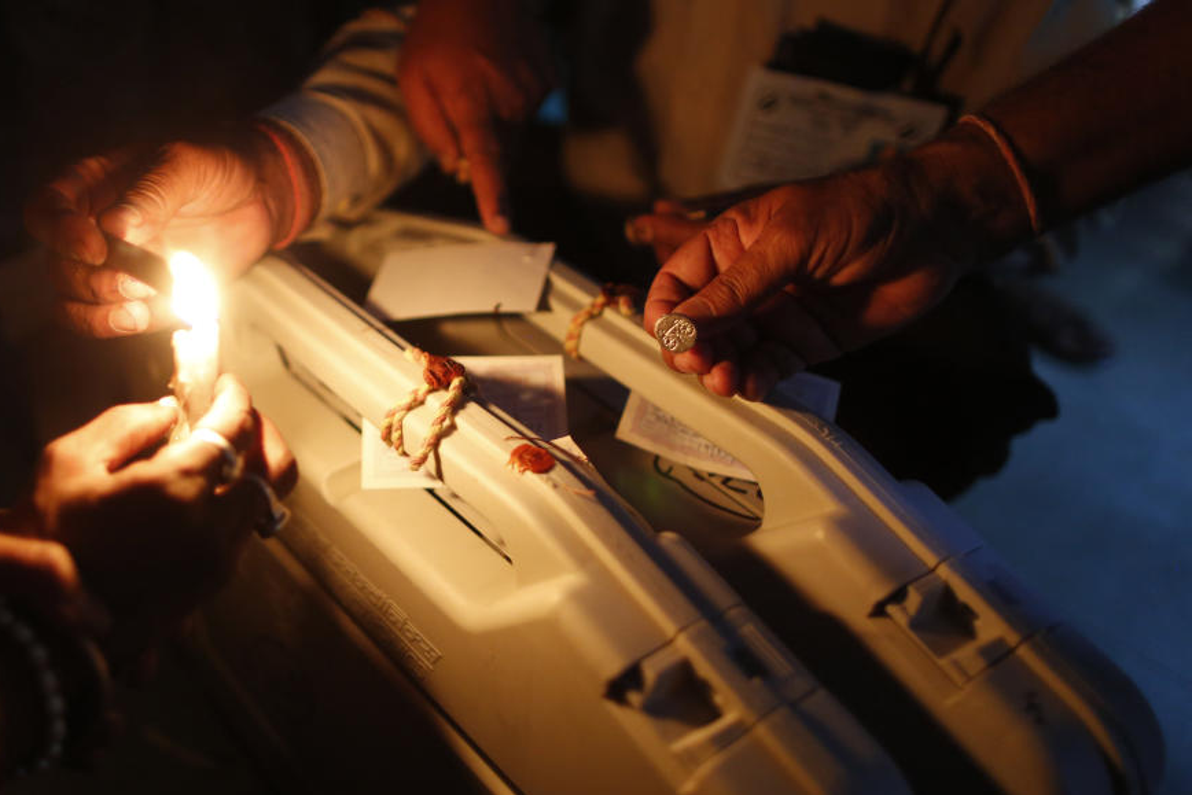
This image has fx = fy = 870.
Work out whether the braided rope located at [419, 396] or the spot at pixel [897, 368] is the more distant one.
It would be the spot at pixel [897, 368].

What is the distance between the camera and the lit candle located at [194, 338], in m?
Roughly 0.43 m from the viewpoint.

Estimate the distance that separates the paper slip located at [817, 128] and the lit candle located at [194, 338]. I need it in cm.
Somewhere around 55 cm.

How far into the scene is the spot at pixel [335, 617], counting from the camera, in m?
Close to 0.47 m.

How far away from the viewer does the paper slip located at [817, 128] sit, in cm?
About 73 cm from the camera.

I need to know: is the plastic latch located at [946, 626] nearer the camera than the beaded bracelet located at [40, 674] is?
Nope.

